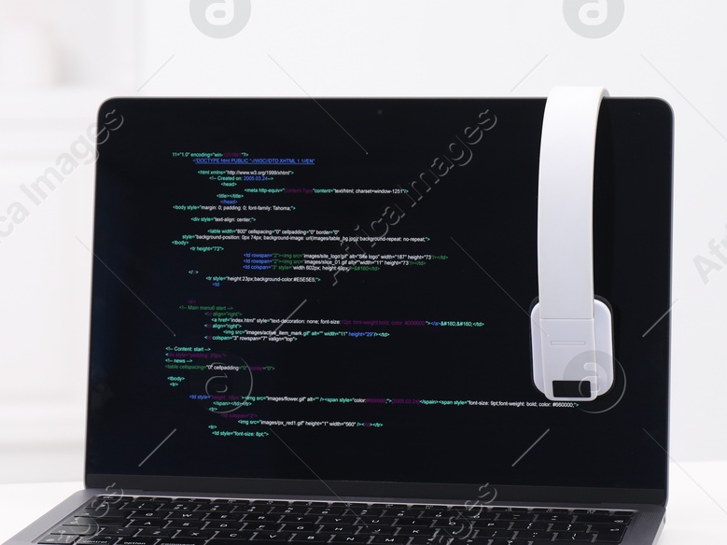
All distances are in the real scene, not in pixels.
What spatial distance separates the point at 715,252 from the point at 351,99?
2025mm

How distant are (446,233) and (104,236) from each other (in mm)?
278

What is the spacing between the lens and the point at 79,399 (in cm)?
303

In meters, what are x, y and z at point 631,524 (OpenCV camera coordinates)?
(0.19, 0.18, 0.90)

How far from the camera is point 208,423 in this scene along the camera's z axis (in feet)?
3.32

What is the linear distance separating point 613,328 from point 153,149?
15.6 inches

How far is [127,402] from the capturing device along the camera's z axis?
103 cm

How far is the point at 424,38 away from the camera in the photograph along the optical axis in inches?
111

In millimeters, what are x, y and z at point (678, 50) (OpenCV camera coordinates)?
(713, -500, 2819)

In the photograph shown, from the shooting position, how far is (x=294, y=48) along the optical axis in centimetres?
281

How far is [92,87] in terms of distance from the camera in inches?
122

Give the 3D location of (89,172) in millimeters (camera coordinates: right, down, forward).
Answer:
(-627, -231, 2918)

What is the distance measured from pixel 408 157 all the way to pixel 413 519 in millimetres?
280

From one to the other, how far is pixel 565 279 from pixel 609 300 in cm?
16

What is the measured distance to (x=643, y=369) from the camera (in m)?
0.95

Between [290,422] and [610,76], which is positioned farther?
[610,76]

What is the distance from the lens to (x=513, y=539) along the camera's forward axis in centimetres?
87

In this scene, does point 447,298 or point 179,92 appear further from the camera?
point 179,92

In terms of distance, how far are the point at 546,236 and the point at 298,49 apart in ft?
6.81

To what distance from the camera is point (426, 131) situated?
100 centimetres

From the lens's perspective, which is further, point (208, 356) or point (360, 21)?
point (360, 21)
